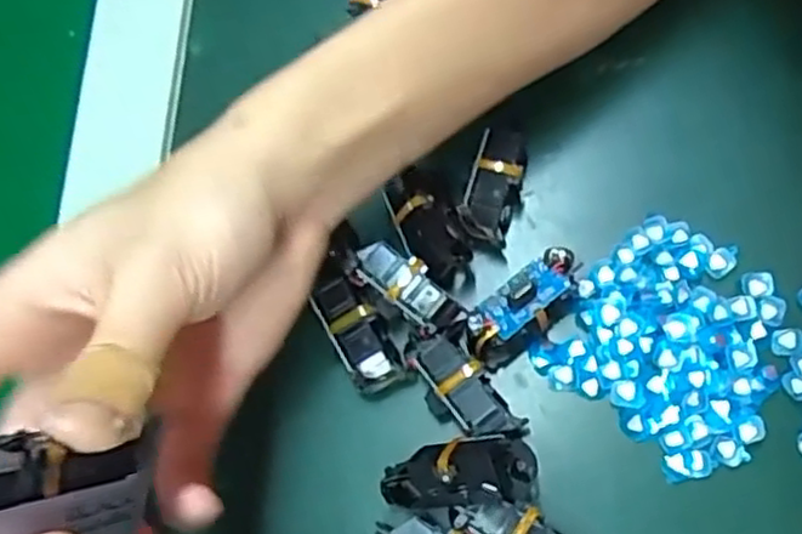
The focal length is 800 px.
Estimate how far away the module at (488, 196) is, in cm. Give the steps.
Endpoints: (515, 128), (478, 243)
Actual size ≈ 5.0 cm
Apparent size = √((515 - 478)² + (243 - 128)²) = 121 px
Depth = focal length × actual size / apparent size = 800 × 5.0 / 121 = 33.1 cm
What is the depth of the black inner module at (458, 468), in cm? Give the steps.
Endpoints: (380, 481), (537, 469)
Actual size ≈ 5.7 cm
Apparent size = √((537 - 380)² + (481 - 469)²) = 157 px
Depth = focal length × actual size / apparent size = 800 × 5.7 / 157 = 29.0 cm
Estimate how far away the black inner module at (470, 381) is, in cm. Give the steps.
Endpoints: (418, 336), (492, 435)
Actual size ≈ 4.8 cm
Apparent size = √((492 - 418)² + (435 - 336)²) = 124 px
Depth = focal length × actual size / apparent size = 800 × 4.8 / 124 = 31.0 cm
